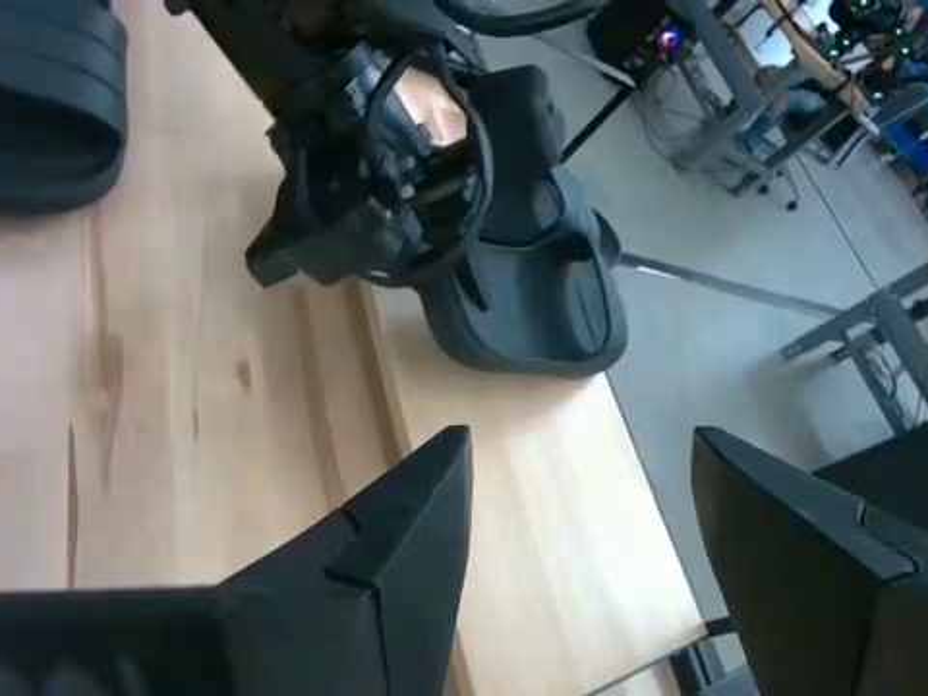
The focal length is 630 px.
The depth of the textured footbed seen at (24, 57) is 32.1 centimeters.
The textured footbed seen at (24, 57) is positioned to the gripper's left.
Aligning the fingers with the textured footbed seen at (24, 57), as seen in the wrist camera, takes a vertical move of 8.0 centimeters up.
